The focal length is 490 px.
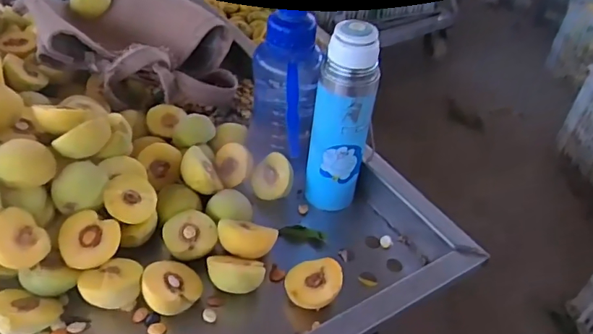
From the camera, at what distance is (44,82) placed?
2.301 ft

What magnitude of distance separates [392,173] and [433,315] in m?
0.603

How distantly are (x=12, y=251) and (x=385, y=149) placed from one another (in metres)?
1.504

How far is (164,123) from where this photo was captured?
2.363ft

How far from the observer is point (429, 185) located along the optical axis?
149.7 centimetres

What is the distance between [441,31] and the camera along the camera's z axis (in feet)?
6.009

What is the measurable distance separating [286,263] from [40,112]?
0.330 meters

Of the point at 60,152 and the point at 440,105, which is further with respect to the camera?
the point at 440,105

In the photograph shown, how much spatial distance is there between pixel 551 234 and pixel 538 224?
0.082 m

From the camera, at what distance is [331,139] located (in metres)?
0.572

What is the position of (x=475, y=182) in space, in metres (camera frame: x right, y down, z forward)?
(0.483, 0.042, 1.336)

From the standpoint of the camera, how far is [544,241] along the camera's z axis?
1341 millimetres

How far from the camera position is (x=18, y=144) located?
0.526 metres

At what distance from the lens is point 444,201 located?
1.419m

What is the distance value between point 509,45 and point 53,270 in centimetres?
190.1

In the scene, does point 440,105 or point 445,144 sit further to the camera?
point 440,105

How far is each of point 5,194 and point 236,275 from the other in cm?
25.3

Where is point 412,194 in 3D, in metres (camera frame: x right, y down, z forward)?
(0.145, 0.035, 0.619)

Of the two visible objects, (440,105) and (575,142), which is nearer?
(575,142)

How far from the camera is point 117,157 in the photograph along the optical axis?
0.570 m

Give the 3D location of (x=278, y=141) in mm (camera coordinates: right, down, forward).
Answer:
(-24, -33, 645)

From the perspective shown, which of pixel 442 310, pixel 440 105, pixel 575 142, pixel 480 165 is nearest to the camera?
pixel 442 310

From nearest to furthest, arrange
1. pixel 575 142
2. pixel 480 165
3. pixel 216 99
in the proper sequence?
pixel 216 99 < pixel 480 165 < pixel 575 142
